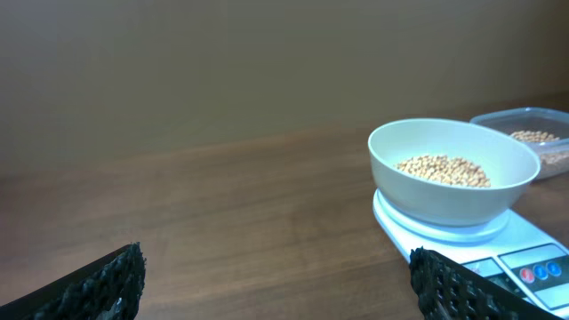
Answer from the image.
Input: Determine the left-right offset of the scale at (x=502, y=248) from the fingertips. (in meters)
Output: right 0.220 meters
Input: Is the white bowl at (x=441, y=204) positioned to the left or right of the gripper in this frame?
Output: right
Input: if the hand moves 0.1 meters straight ahead, does it still fall short of the scale at (x=502, y=248)
Output: yes
Input: How far in the gripper's pointing direction does the white bowl at (x=441, y=204) lie beyond the fingertips, in meters?
Output: 0.154 meters
